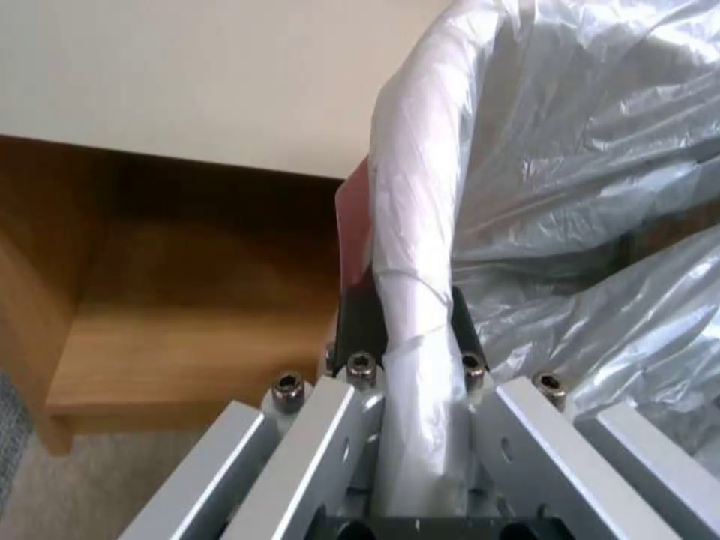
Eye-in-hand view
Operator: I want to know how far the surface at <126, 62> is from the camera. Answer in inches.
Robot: 6.5
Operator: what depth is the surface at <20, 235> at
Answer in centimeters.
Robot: 27.7
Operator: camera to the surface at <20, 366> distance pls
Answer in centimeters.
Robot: 29.1
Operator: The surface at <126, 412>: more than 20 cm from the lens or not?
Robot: yes
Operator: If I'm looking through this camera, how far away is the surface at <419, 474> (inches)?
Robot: 3.6
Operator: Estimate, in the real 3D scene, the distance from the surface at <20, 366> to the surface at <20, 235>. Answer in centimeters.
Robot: 8.1
